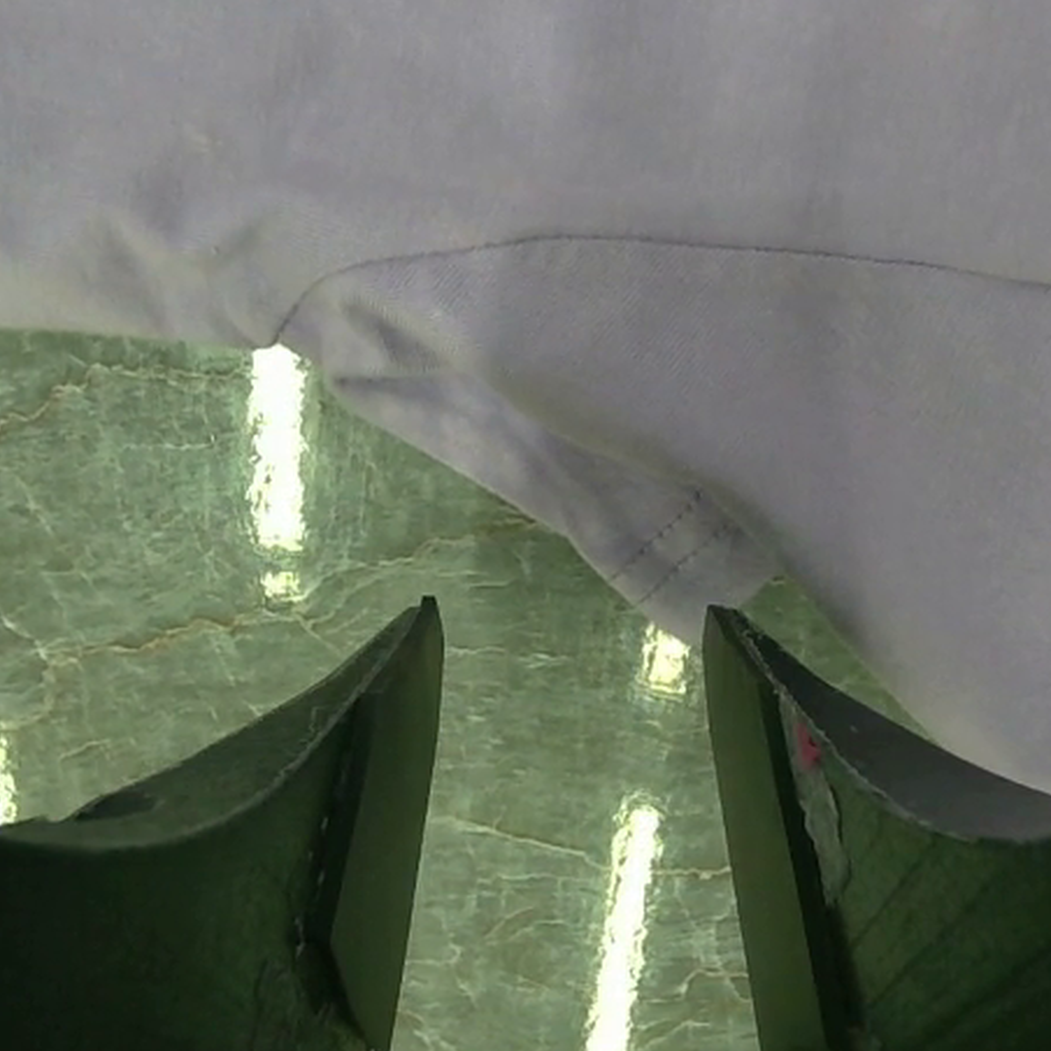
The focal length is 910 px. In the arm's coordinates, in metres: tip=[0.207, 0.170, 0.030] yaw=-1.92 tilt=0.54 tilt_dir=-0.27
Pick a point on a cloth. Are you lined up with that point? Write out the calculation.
Cloth: at (884, 273)
Where the gripper would land: (577, 579)
Error right in the picture ≈ 0.050 m
Error up in the picture ≈ 0.055 m
Picture right, in the arm's axes = (cos(yaw), sin(yaw)) = (cos(-1.92), sin(-1.92)) = (-0.342, -0.940)
Picture up, in the arm's axes = (-sin(yaw), cos(yaw)) = (0.940, -0.342)
Move = error right × picture right + error up × picture up = 0.050 × (-0.342, -0.940) + 0.055 × (0.940, -0.342) = (0.035, -0.066) m
Target = tip + move = (0.207, 0.170) + (0.035, -0.066) = (0.242, 0.104) m
Length of the move = √(0.035² + (-0.066)²) = 0.075 m
Lined up (within 0.02 m)? 0.075 ≥ 0.02, so no
